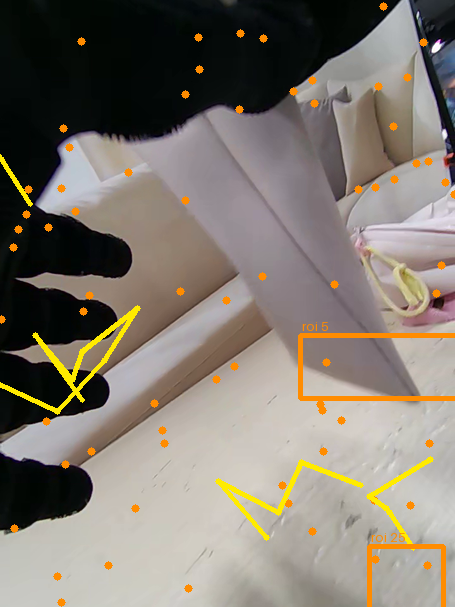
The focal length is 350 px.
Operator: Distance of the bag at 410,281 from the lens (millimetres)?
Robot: Approximately 358 mm.
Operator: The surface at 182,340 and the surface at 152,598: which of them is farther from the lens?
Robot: The surface at 182,340.
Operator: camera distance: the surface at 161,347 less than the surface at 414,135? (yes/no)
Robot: Yes.
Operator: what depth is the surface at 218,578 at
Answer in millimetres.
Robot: Approximately 180 mm.
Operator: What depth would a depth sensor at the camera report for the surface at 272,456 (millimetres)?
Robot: Approximately 265 mm.
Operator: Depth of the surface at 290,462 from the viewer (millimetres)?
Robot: Approximately 250 mm.
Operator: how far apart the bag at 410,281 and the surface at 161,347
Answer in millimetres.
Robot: Approximately 313 mm.
